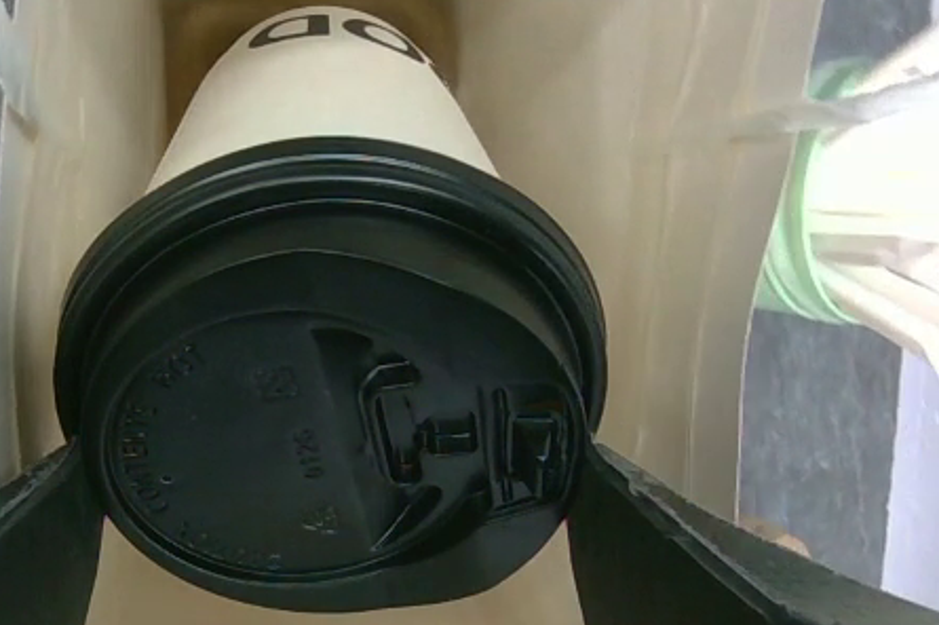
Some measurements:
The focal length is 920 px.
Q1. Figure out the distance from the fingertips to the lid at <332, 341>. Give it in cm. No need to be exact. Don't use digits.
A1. Three centimetres

